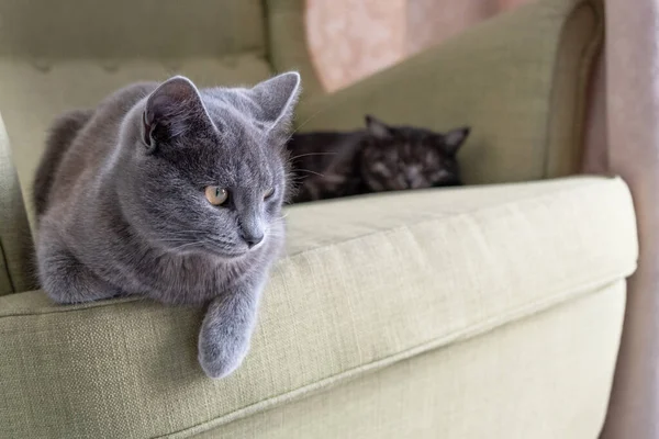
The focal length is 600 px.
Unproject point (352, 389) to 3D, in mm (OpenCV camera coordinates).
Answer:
(28, 214, 757)

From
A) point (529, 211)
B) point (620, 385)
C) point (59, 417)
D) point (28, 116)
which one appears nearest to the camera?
point (59, 417)

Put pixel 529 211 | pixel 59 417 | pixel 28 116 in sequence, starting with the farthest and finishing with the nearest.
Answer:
pixel 28 116
pixel 529 211
pixel 59 417

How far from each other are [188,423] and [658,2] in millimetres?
978

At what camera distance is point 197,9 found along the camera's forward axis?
1.75 metres

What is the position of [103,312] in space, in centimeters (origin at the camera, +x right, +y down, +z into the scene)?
(-23, 10, 62)

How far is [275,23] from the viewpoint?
74.4 inches

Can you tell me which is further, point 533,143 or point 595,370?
point 533,143

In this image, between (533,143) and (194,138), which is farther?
(533,143)

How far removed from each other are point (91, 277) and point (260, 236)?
0.64ft

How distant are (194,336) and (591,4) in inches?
40.4

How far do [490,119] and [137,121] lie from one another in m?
0.90

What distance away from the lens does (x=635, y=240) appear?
1.02 metres

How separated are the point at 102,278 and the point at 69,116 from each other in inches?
18.5

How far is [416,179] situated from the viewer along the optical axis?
147cm

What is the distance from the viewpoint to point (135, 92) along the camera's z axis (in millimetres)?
913

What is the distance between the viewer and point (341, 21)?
1.97 metres

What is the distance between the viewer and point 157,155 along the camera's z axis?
611 millimetres

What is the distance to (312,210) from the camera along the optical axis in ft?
3.53

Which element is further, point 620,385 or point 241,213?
point 620,385

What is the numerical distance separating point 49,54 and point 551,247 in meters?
1.33

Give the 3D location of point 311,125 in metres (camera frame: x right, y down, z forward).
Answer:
(-0.05, -0.27, 1.72)

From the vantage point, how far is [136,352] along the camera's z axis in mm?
607
